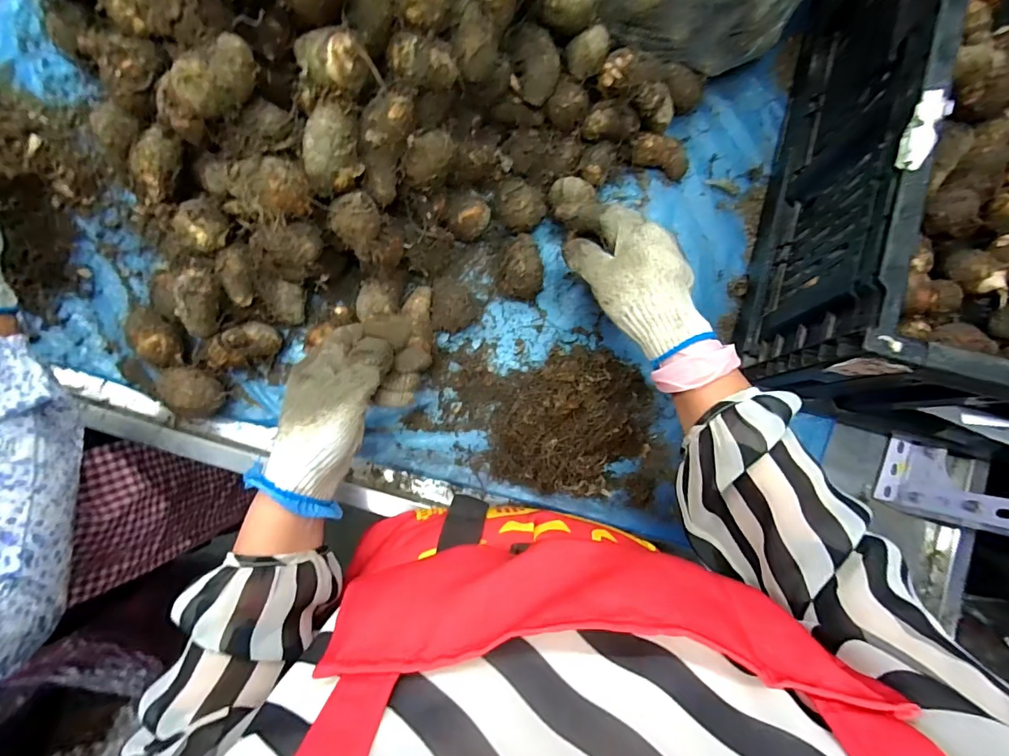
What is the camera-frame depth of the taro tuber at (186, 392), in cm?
42.8
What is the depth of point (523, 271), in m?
0.442
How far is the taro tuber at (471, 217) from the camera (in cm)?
46.2
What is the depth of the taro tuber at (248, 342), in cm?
43.0
